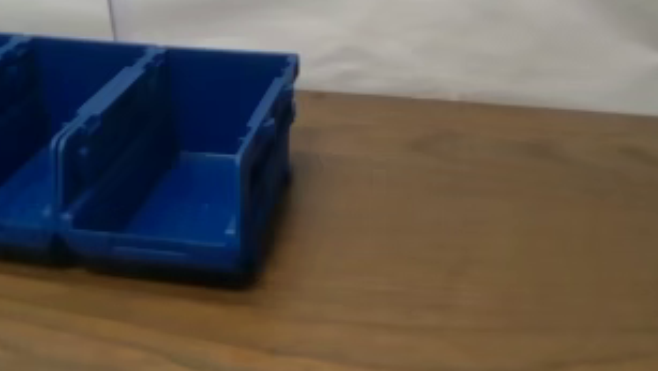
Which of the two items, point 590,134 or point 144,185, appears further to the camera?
point 590,134

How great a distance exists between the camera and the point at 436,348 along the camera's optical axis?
0.350m

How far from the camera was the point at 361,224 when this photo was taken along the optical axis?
44.7 cm

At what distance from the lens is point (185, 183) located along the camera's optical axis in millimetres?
477

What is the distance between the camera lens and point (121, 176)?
16.50 inches

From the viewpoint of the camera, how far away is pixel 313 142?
1.784ft

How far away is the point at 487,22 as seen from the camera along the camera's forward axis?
56.9 centimetres

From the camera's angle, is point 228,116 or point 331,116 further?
point 331,116

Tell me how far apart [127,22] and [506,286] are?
1.317 feet

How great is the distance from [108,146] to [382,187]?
184 mm

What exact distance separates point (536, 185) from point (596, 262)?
0.090 m

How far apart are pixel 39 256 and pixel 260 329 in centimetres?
13.6

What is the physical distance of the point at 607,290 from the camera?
15.47 inches

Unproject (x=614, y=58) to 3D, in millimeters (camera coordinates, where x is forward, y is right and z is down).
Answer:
(569, 233, -104)

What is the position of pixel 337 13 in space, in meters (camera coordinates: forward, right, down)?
(0.581, 0.007, -0.142)

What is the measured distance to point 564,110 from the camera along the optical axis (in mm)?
598

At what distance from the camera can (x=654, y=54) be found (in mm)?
564

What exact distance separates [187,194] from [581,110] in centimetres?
34.2

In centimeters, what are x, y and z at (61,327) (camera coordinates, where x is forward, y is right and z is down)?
(35.9, -13.6, 7.2)

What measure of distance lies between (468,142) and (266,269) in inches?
8.68

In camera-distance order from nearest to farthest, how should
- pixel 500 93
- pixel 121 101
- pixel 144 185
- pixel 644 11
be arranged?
pixel 121 101, pixel 144 185, pixel 644 11, pixel 500 93

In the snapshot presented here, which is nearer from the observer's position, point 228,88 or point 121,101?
point 121,101

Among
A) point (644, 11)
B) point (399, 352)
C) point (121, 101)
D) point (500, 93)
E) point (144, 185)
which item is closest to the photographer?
point (399, 352)
